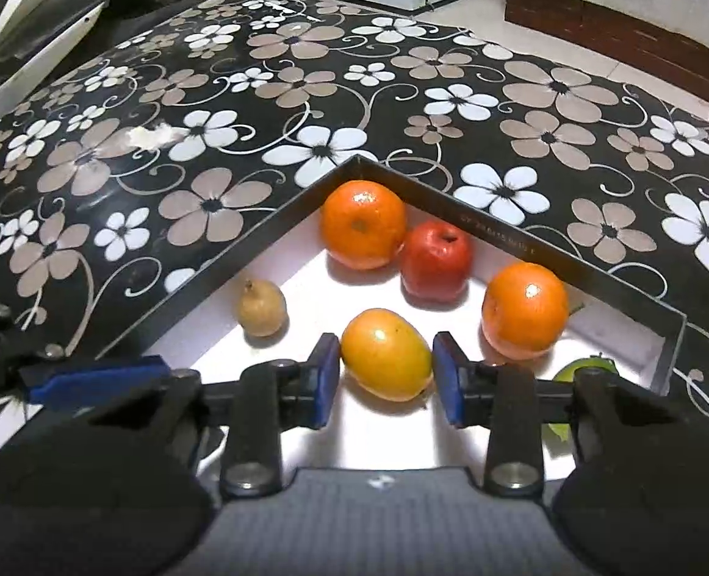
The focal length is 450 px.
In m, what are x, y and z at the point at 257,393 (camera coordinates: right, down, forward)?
(-0.019, 0.021, 0.088)

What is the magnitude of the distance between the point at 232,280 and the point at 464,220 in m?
0.108

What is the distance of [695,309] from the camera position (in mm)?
195

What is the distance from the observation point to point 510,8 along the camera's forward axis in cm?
146.7

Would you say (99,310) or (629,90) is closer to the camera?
(99,310)

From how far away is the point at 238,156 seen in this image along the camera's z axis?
0.986 feet

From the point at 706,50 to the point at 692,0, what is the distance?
18.1cm

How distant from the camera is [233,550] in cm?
4.5

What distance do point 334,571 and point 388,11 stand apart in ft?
6.385

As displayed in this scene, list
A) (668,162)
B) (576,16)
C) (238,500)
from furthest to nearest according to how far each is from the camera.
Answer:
1. (576,16)
2. (668,162)
3. (238,500)

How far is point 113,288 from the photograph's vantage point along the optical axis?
9.34 inches

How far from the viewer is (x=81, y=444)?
60 millimetres

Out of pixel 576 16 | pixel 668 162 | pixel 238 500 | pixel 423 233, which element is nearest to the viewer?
pixel 238 500

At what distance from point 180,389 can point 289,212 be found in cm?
13.1

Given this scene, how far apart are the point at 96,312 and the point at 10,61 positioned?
2.996 ft

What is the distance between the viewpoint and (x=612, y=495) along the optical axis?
0.157ft

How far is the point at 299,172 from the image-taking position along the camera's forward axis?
0.931 feet

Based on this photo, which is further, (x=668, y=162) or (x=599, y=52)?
(x=599, y=52)

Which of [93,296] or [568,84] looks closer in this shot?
[93,296]

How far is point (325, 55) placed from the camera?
390mm

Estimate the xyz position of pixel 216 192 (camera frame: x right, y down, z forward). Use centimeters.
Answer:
(-9.0, -6.0, 27.9)

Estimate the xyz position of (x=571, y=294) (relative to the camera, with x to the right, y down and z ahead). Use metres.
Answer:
(0.092, 0.005, 0.179)

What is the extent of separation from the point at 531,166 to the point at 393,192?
0.117 m
